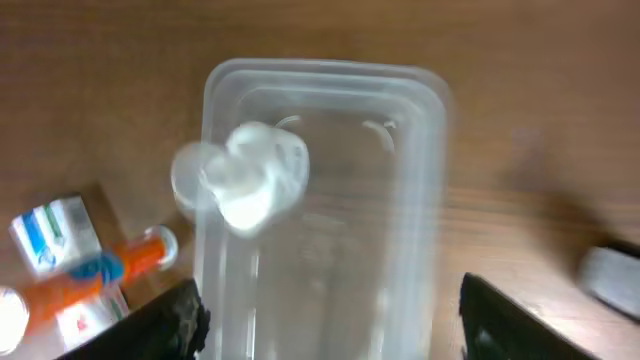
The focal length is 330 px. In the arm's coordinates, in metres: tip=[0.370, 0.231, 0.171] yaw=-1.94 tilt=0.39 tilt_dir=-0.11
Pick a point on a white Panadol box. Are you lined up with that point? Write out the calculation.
White Panadol box: pixel (50, 235)
Spot straight below the gripper: (340, 208)
Error right in the image ≈ -0.249 m
Error up in the image ≈ -0.025 m
Image right, in the arm's axes = (cos(yaw), sin(yaw)) = (cos(-1.94), sin(-1.94)) = (-0.361, -0.933)
Image up, in the arm's axes = (-sin(yaw), cos(yaw)) = (0.933, -0.361)
Move = error right · image right + error up · image up = -0.249 · (-0.361, -0.933) + (-0.025) · (0.933, -0.361) = (0.067, 0.241) m
New position = tip + move = (0.370, 0.231) + (0.067, 0.241) = (0.437, 0.472) m
Length of the move = √(0.067² + 0.241²) = 0.250 m
Lined up (within 0.02 m)? 0.250 ≥ 0.02, so no
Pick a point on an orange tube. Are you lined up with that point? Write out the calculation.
Orange tube: pixel (109, 268)
Spot straight below the gripper: (340, 208)
Error right in the image ≈ -0.156 m
Error up in the image ≈ -0.035 m
Image right, in the arm's axes = (cos(yaw), sin(yaw)) = (cos(-1.94), sin(-1.94)) = (-0.361, -0.933)
Image up, in the arm's axes = (-sin(yaw), cos(yaw)) = (0.933, -0.361)
Move = error right · image right + error up · image up = -0.156 · (-0.361, -0.933) + (-0.035) · (0.933, -0.361) = (0.024, 0.158) m
New position = tip + move = (0.370, 0.231) + (0.024, 0.158) = (0.394, 0.389) m
Length of the move = √(0.024² + 0.158²) = 0.160 m
Lined up (within 0.02 m)? 0.160 ≥ 0.02, so no
